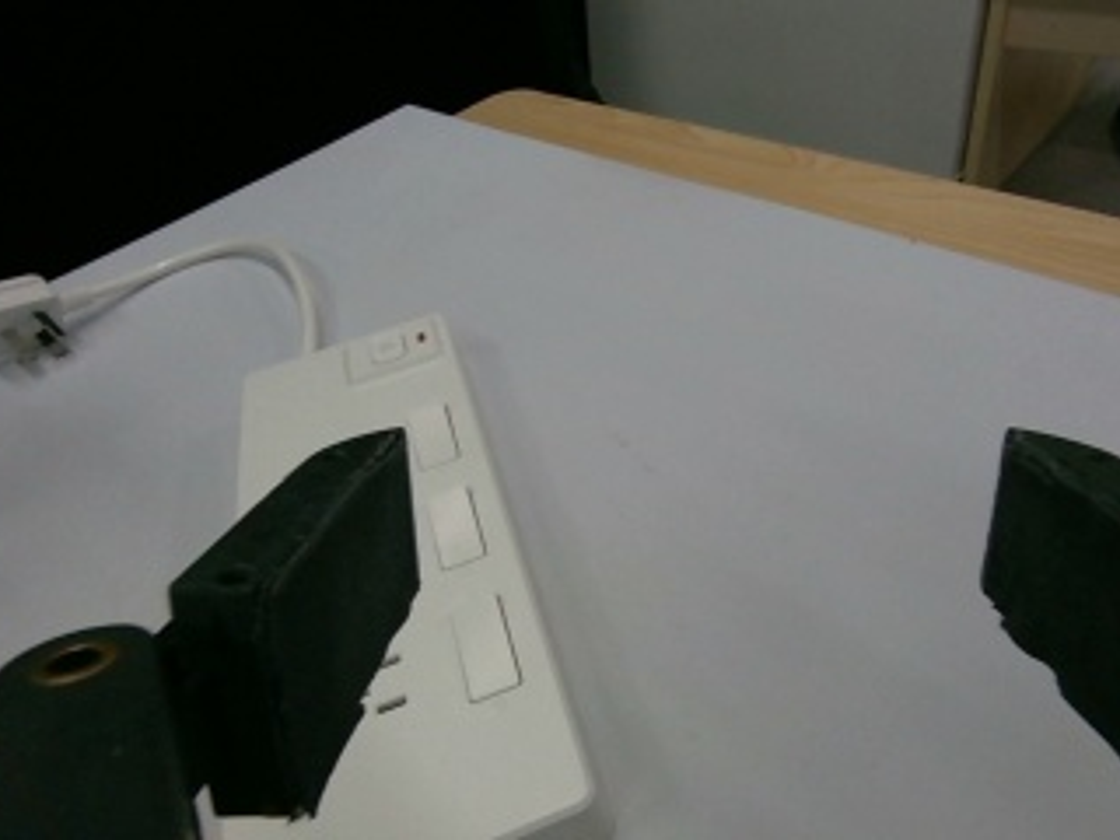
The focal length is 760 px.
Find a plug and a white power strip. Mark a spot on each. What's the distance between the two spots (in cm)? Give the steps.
Plug: at (12, 306), depth ≈ 36.4 cm
White power strip: at (460, 764), depth ≈ 17.8 cm
Difference in the image plane ≈ 29.2 cm
Depth difference = 36.4 - 17.8 = 18.6 cm
Distance = √(difference in the image plane² + depth difference²) = √(29.2² + 18.6²) = 34.6 cm
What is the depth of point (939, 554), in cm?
22.7
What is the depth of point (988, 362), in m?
0.284
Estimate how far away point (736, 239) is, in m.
0.370
